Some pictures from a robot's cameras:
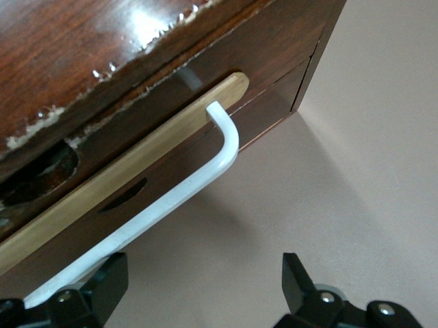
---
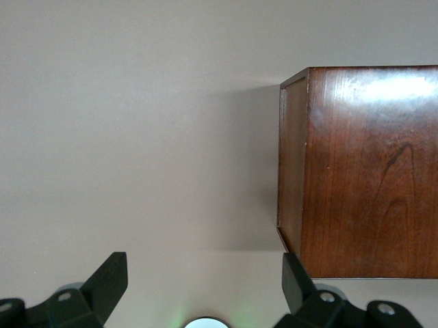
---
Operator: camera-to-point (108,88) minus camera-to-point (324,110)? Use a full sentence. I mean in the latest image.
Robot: Behind point (324,110), at a greater camera distance, sits point (108,88), by 8.1 inches.
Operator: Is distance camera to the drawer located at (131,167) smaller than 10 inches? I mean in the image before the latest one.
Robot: yep
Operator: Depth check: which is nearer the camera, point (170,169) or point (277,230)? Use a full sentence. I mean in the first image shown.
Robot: From the camera's viewpoint, the closer of point (170,169) and point (277,230) is point (170,169).
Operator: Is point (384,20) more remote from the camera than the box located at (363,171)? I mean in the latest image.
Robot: yep
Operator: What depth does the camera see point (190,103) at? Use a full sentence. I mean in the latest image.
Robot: Point (190,103) sits 23.8 inches from the camera.
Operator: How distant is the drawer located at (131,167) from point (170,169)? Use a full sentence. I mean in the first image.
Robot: The real-world distance between point (170,169) and the drawer located at (131,167) is approximately 2.4 inches.
